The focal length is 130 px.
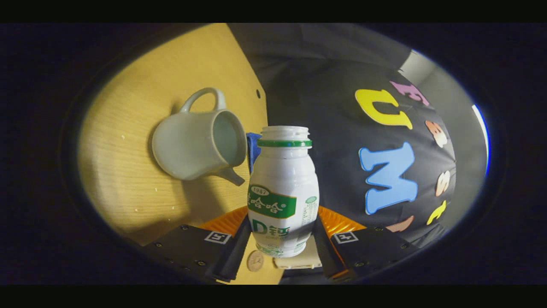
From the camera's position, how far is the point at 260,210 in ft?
0.31

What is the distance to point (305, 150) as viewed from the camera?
0.309 feet

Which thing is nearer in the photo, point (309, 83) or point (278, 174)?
point (278, 174)

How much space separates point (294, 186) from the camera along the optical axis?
0.09 meters

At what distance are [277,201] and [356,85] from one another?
75.5 centimetres

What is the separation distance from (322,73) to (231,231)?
2.529ft

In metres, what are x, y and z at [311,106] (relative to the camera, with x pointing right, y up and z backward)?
(0.172, 0.297, -0.514)

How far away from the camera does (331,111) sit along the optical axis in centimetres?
48.5

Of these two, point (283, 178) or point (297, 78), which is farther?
point (297, 78)

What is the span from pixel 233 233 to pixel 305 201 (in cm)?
6.3

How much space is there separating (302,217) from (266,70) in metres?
0.73

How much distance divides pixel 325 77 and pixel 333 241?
0.74 m

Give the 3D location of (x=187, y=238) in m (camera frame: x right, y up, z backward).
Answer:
(-0.059, -0.058, -0.056)

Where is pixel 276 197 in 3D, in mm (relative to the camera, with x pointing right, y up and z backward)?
(2, -26, -87)

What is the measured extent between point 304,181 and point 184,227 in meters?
0.10

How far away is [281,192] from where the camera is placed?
0.09 metres

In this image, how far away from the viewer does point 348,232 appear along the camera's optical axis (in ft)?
0.23

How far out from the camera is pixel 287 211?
0.09 meters

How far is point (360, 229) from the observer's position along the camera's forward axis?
6.9cm

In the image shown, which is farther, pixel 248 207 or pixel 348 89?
pixel 348 89

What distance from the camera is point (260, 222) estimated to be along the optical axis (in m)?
0.10
